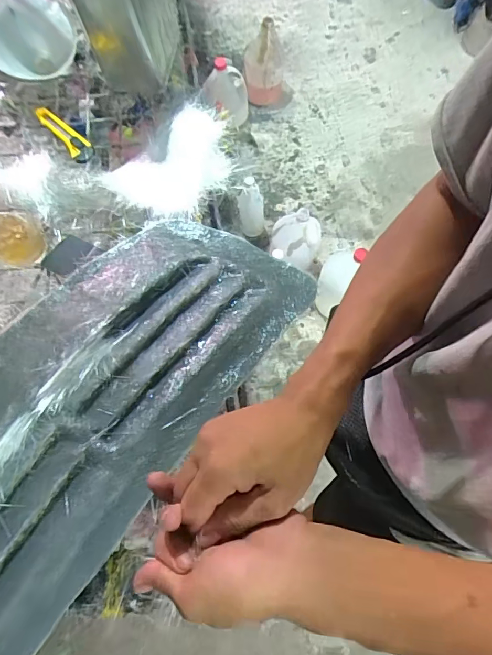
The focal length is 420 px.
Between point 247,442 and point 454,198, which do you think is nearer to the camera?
point 247,442

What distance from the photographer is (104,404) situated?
490 millimetres

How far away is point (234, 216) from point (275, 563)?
4.124 ft

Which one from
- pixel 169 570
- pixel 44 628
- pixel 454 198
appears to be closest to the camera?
pixel 169 570

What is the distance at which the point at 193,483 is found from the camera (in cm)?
28.7

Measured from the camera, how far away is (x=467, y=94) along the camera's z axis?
282 millimetres

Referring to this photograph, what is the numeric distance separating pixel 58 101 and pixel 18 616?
75.3 cm

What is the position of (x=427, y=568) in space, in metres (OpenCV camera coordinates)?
(0.120, 0.159, 0.276)

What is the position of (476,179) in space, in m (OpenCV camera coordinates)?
(0.164, -0.106, 0.298)

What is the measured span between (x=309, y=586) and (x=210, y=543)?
7.3 centimetres

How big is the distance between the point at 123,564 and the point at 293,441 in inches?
11.31

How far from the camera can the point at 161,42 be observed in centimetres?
67.7

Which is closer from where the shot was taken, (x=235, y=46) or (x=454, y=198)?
(x=454, y=198)

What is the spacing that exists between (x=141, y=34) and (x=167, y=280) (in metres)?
0.39

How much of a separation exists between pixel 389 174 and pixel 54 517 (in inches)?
59.79

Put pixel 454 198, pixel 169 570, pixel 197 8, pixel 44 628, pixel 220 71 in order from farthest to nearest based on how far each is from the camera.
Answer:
pixel 197 8
pixel 220 71
pixel 44 628
pixel 454 198
pixel 169 570

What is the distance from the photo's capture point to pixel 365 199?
1.51 metres

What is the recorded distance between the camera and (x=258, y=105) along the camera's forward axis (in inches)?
62.20

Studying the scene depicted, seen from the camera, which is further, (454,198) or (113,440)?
(113,440)

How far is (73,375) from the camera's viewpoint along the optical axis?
49.5 centimetres

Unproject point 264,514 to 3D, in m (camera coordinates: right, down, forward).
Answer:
(0.012, 0.128, 0.286)

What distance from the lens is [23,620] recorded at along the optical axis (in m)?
0.41

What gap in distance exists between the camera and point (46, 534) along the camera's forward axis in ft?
1.45
